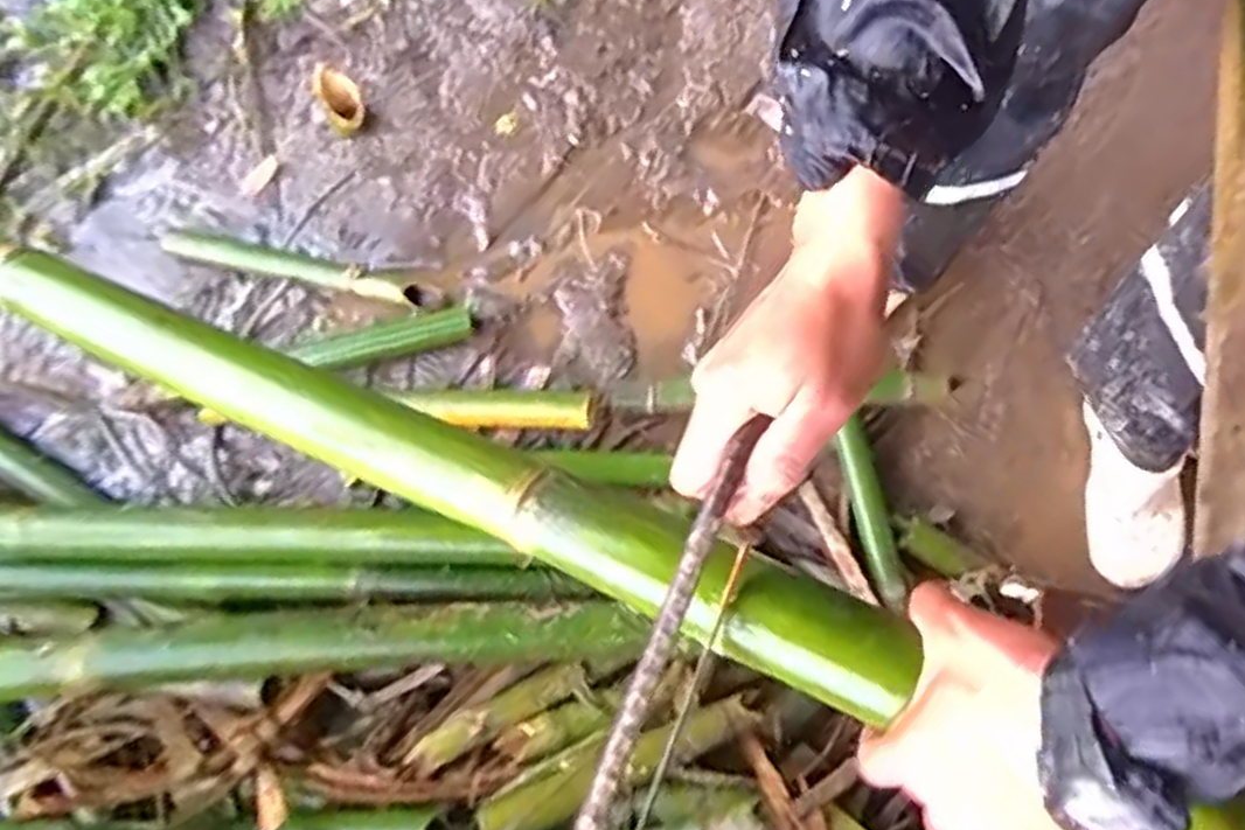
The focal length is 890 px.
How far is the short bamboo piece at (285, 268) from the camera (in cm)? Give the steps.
Opposite edges: (160, 236), (443, 301)
Real size ≈ 36.3 cm
Size in pixels = √((443 − 160)² + (301 − 236)²) = 290 px
Distance from the camera = focal length × real size / size in pixels = 890 × 36.3 / 290 = 111.4 cm
